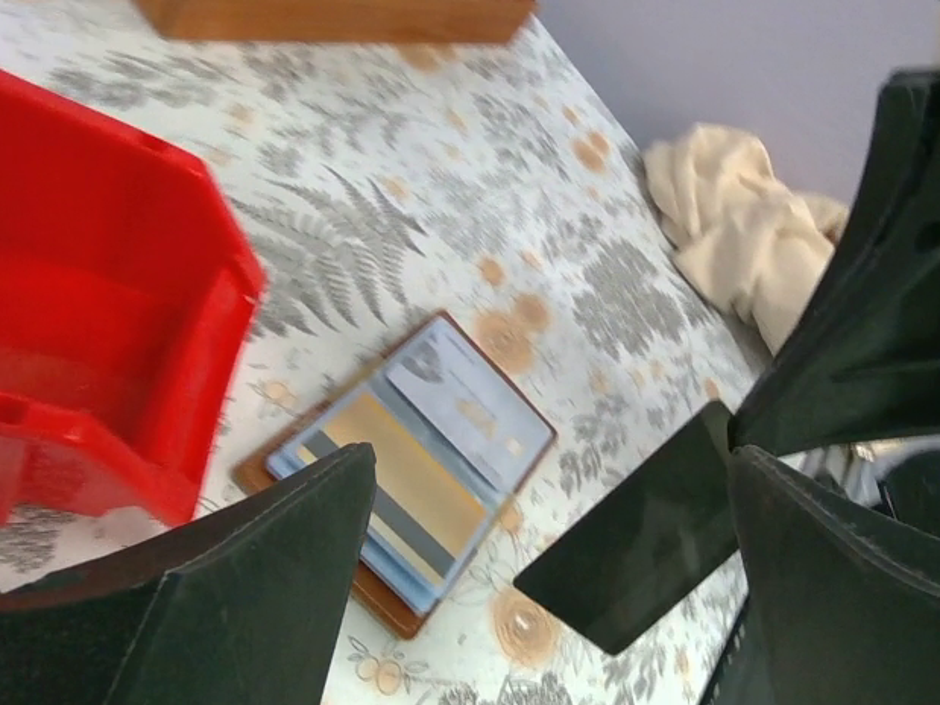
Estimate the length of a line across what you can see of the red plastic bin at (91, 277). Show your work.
Real size ≈ 13.7 cm
Edges: (89, 110), (89, 514)
Size in pixels = 514 - 110 = 404 px
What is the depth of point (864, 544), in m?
0.086
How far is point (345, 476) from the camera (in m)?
0.127
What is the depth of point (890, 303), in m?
0.180
